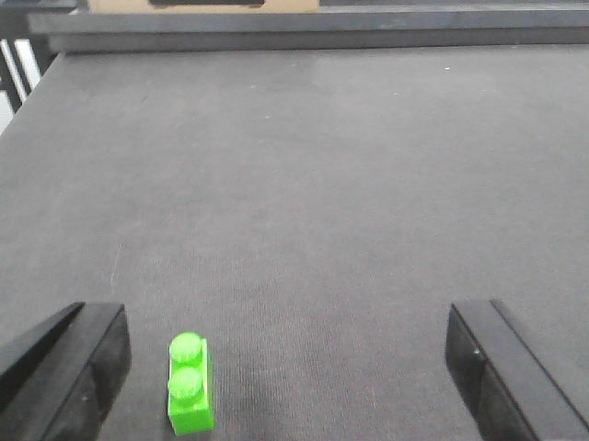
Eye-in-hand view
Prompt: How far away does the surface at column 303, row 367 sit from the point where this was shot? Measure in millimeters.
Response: Around 411 mm

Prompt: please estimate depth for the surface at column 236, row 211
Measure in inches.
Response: Around 23 in

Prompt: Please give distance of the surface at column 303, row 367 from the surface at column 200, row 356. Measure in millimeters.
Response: Around 96 mm

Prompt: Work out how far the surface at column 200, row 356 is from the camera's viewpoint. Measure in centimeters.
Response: Around 38 cm

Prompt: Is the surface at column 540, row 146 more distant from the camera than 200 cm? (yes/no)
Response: No

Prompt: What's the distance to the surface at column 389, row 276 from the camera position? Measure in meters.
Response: Around 0.50 m

